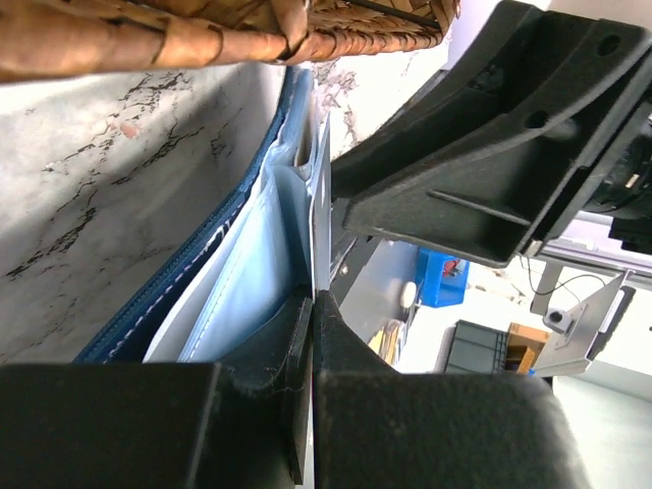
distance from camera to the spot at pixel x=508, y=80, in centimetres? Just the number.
18

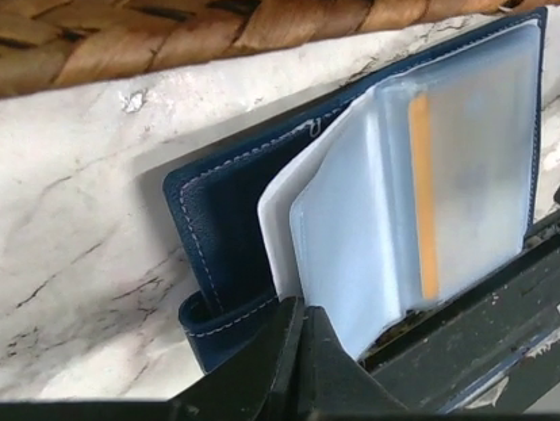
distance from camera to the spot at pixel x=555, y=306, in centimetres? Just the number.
30

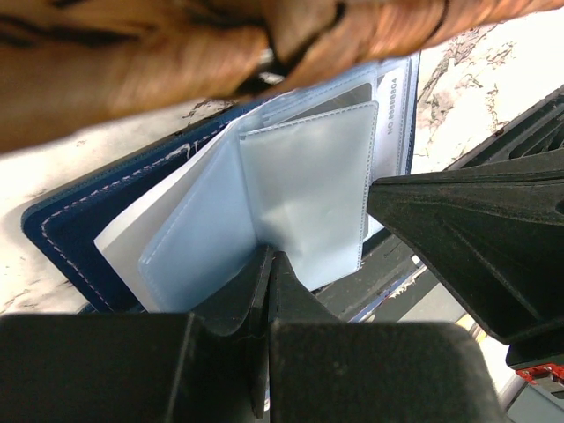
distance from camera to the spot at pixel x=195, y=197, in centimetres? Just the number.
10

